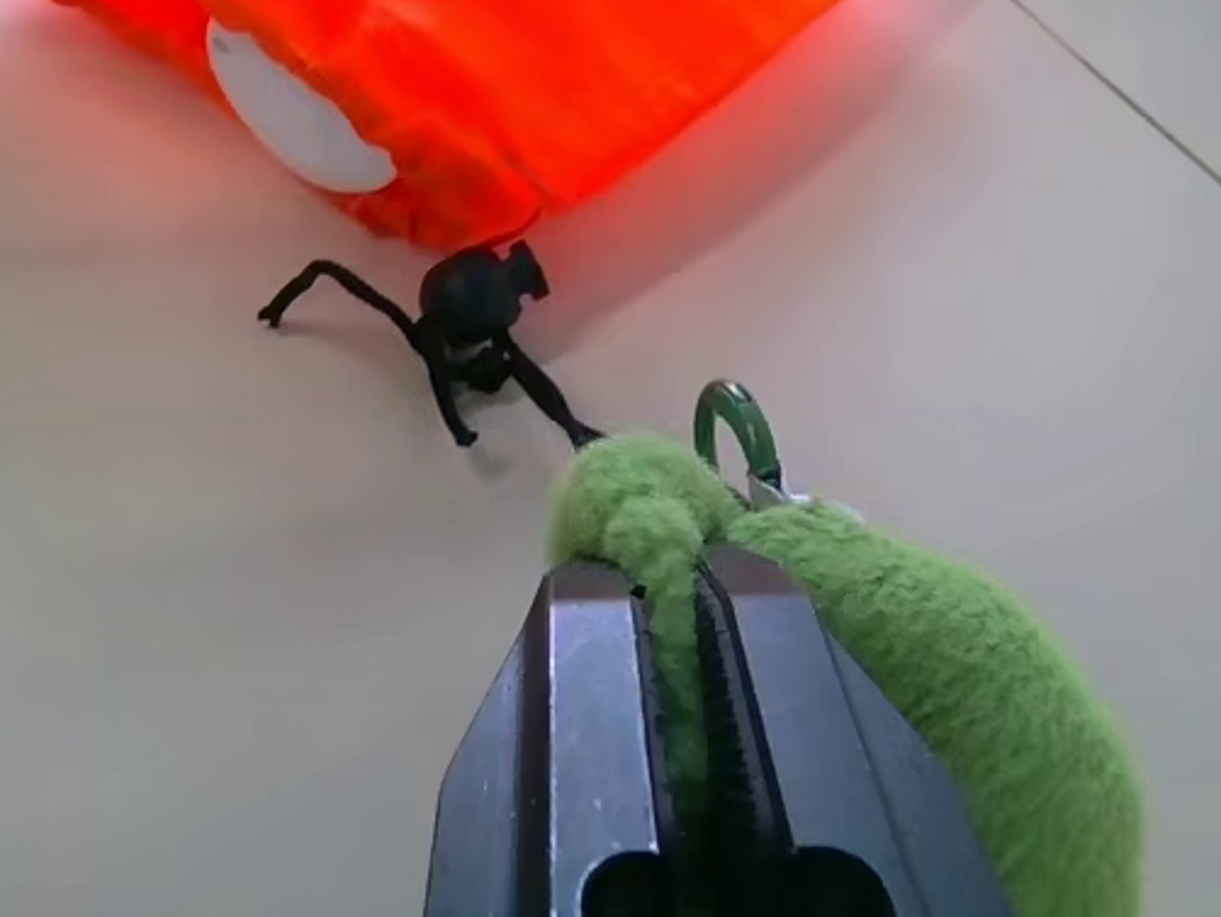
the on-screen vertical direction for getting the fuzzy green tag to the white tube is up
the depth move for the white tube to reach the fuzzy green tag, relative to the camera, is closer
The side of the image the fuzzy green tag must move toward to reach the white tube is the left.
